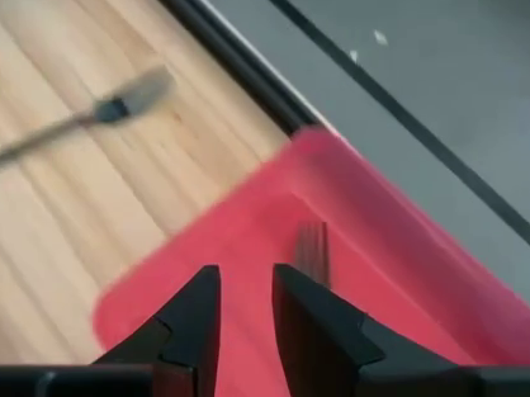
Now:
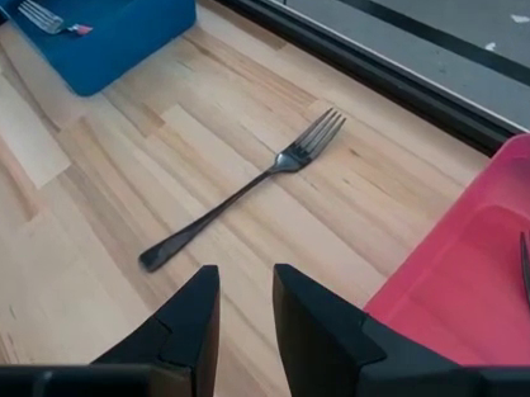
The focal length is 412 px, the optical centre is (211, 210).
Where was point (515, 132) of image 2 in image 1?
[318, 126]
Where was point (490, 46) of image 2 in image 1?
[353, 53]
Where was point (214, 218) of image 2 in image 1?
[9, 161]
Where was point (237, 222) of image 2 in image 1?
[35, 169]
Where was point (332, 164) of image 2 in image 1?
[153, 125]
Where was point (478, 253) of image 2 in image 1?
[265, 236]
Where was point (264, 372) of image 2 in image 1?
[25, 335]
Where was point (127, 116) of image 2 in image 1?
out of view
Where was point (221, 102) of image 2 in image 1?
[49, 28]
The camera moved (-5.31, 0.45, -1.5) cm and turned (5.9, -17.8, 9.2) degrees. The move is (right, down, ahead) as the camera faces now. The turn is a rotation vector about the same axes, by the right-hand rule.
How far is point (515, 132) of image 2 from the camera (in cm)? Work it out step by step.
Match in image 1: (318, 126)
Lens distortion: small
Without the rotation = (318, 126) rotated by (-5.9, 17.8, -9.2) degrees = (453, 132)
Shift in x = 453 - 515 = -62 px
Pixels from centre = 453 - 211 = 242 px
Depth = (focal length · move right - pixels from centre · move ahead) / shift = (412 · (-5.31) - 242 · (-1.5)) / (-62) = (-2187.72 - (-363)) / (-62) = -1824.72 / (-62) = 29.4 cm
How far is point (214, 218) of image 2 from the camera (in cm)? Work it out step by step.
Match in image 1: (9, 161)
Lens distortion: small
Without the rotation = (9, 161) rotated by (-5.9, 17.8, -9.2) degrees = (149, 226)
Shift in x = 149 - 214 = -65 px
Pixels from centre = 149 - 211 = -62 px
Depth = (focal length · move right - pixels from centre · move ahead) / shift = (412 · (-5.31) - (-62) · (-1.5)) / (-65) = (-2187.72 - 93) / (-65) = -2280.72 / (-65) = 35.1 cm
